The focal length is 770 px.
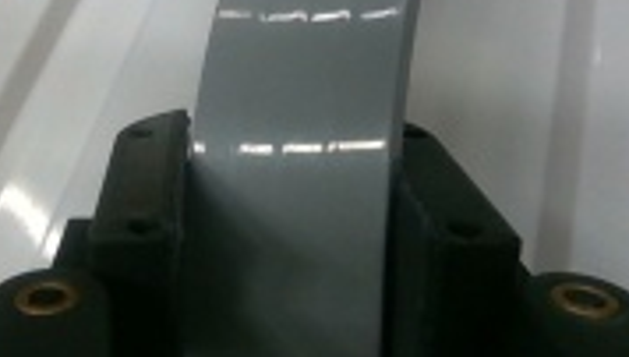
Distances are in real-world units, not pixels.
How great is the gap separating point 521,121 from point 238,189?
6.7 cm

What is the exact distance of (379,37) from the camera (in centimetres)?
8.9

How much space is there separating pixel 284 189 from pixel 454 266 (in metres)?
0.021

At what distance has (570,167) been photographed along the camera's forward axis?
13.3cm

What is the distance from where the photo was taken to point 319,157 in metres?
0.086

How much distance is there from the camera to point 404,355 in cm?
8.2

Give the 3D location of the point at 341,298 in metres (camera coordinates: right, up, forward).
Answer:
(0.003, -0.013, 0.086)

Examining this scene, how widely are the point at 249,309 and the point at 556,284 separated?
32 millimetres

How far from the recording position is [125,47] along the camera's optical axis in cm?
15.0

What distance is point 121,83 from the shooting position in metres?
0.146

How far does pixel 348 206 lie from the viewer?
85 millimetres

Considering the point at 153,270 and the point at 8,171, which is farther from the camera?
the point at 8,171

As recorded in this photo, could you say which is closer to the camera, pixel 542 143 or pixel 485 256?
pixel 485 256

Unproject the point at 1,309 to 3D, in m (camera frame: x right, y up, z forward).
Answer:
(-0.028, -0.012, 0.066)

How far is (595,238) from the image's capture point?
126 millimetres

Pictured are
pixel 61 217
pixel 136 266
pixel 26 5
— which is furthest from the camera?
pixel 26 5

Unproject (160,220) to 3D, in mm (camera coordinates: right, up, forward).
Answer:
(-15, -4, 74)

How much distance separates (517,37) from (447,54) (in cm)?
1.3

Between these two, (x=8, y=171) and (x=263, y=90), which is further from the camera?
(x=8, y=171)

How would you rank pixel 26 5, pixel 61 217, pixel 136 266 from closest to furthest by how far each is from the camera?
1. pixel 136 266
2. pixel 61 217
3. pixel 26 5

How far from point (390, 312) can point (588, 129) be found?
2.56 inches

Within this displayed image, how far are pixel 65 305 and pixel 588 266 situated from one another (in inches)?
3.34

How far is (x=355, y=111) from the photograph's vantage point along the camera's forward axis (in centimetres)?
8.7
